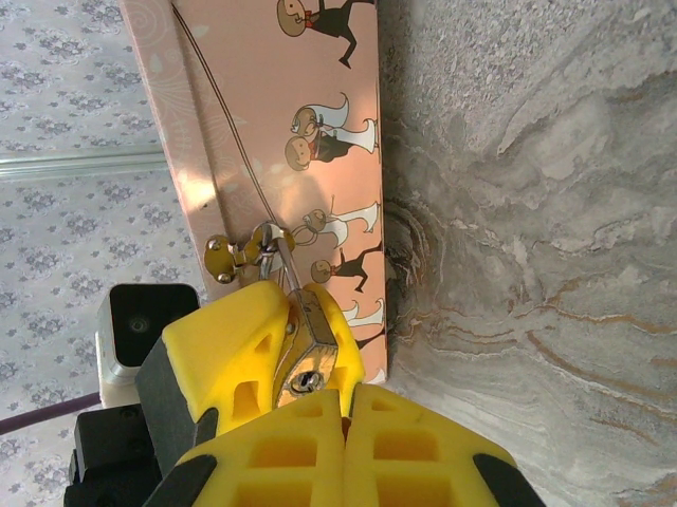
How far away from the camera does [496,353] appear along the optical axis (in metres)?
0.152

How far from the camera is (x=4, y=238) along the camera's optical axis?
70.3 cm

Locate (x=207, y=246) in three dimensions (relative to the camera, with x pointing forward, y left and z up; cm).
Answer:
(16.0, 5.1, 0.3)

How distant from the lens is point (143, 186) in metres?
0.796

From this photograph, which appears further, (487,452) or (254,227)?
(254,227)

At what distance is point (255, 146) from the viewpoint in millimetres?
153

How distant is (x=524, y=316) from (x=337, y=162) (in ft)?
0.299

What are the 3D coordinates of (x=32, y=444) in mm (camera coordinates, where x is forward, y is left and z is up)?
(619, 466, -288)

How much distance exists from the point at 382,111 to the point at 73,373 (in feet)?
2.294

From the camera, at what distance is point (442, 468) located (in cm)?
6.0

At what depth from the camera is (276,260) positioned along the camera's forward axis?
0.160 metres

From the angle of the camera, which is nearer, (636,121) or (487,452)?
(487,452)

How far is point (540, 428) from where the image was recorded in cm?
13.6

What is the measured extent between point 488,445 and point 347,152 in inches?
5.04

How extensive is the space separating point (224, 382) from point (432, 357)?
11.6 cm

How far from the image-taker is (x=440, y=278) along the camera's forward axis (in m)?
0.179

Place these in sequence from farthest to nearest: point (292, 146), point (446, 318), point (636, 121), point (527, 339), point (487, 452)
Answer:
point (446, 318), point (292, 146), point (527, 339), point (636, 121), point (487, 452)
